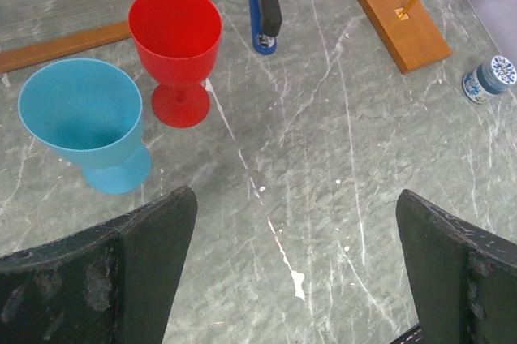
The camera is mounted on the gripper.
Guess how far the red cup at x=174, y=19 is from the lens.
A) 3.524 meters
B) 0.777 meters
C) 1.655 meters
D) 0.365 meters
D
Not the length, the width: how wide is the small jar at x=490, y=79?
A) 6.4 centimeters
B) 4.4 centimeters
A
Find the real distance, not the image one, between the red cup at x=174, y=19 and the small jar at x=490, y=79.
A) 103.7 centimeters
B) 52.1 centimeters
B
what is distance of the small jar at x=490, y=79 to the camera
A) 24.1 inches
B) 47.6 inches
A
